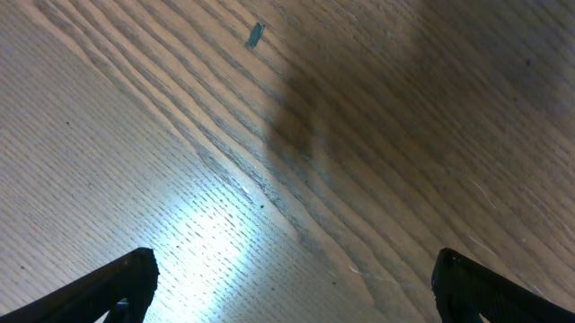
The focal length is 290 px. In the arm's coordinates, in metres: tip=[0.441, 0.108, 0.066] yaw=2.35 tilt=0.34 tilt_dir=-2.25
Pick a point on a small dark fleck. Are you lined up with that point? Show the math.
Small dark fleck: at (258, 28)
Spot straight below the gripper: (292, 202)
Offset right in the picture ≈ -0.021 m
Offset up in the picture ≈ 0.100 m
Picture right, in the arm's axes = (cos(yaw), sin(yaw)) = (cos(2.35), sin(2.35)) = (-0.703, 0.711)
Picture up, in the arm's axes = (-sin(yaw), cos(yaw)) = (-0.711, -0.703)
Move = offset right × picture right + offset up × picture up = -0.021 × (-0.703, 0.711) + 0.100 × (-0.711, -0.703) = (-0.056, -0.085) m
New position = tip + move = (0.441, 0.108) + (-0.056, -0.085) = (0.385, 0.023) m
Length of the move = √((-0.056)² + (-0.085)²) = 0.102 m
Lined up (within 0.02 m)? 0.102 ≥ 0.02, so no
